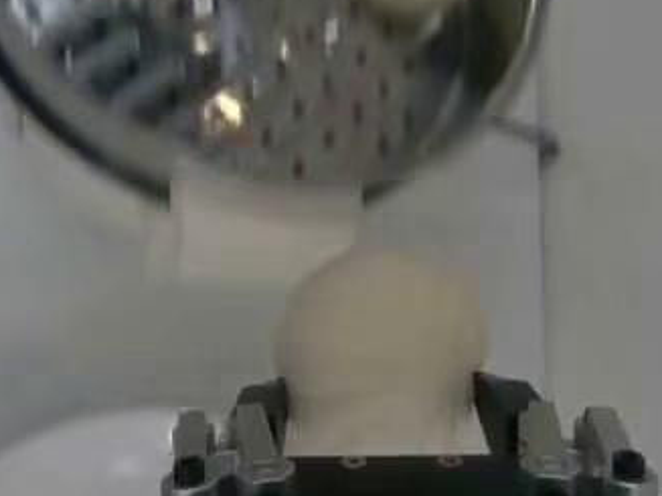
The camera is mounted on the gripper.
### Give an estimate of the distance between pixel column 23, row 331 and pixel column 177, row 369.
(A) 3.9 inches (B) 2.7 inches
A

### How big is the depth gap between pixel column 177, row 369 and pixel column 278, row 148?
(A) 2.1 inches (B) 4.2 inches
B

### Pixel column 383, row 110 is how far from the camera?
(A) 23.9 inches (B) 14.8 inches (C) 9.2 inches
B

### I need to know if pixel column 59, row 387 is closer than 30 inches to the camera.
(A) No (B) Yes
B

